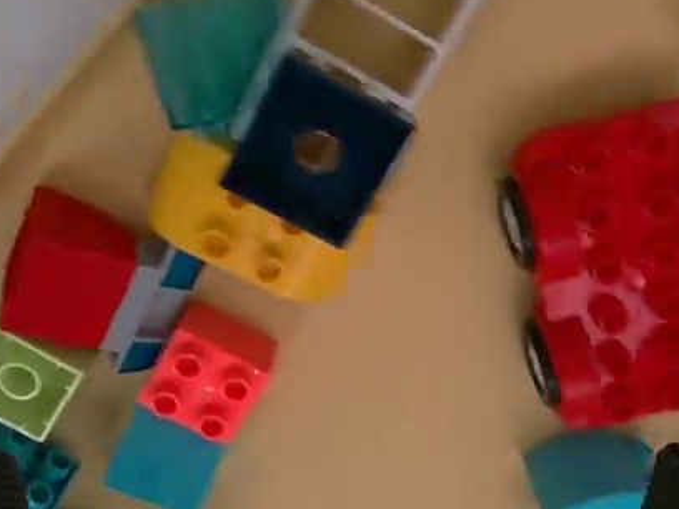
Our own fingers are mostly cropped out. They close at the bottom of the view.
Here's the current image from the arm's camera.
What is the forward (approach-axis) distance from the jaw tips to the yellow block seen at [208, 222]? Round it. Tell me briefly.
I'd say 10 centimetres.
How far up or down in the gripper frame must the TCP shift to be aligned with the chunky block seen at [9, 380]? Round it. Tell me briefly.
It's 5 centimetres down.
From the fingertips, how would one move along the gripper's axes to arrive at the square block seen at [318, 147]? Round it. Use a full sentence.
It needs 0 centimetres to the left, 3 centimetres up and 7 centimetres forward.
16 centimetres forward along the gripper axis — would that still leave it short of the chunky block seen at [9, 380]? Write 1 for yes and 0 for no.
0
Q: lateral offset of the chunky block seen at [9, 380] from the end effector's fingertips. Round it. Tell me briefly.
That's 10 centimetres to the left.
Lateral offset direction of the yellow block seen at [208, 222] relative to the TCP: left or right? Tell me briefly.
Left.
